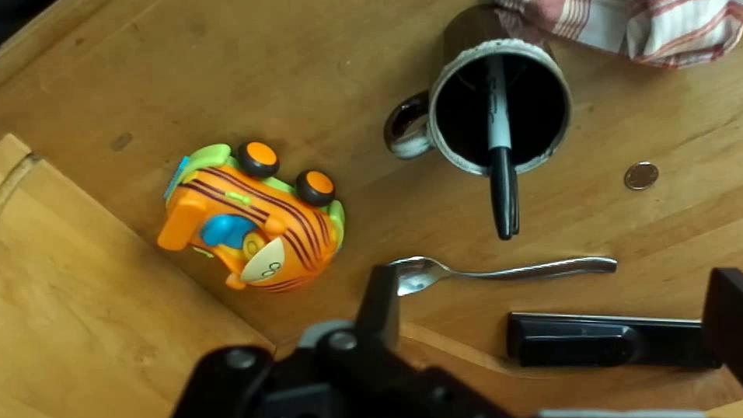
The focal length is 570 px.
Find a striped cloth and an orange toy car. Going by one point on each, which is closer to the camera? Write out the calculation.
Striped cloth: pixel (650, 1), depth ≈ 30.0 cm
Orange toy car: pixel (263, 224), depth ≈ 37.5 cm
Compare the depths: 30.0 < 37.5
Answer: striped cloth
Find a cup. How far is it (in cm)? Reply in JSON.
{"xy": [436, 121], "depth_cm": 29.7}
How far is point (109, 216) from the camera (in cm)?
43.2
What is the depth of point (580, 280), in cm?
49.1
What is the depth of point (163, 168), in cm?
40.9
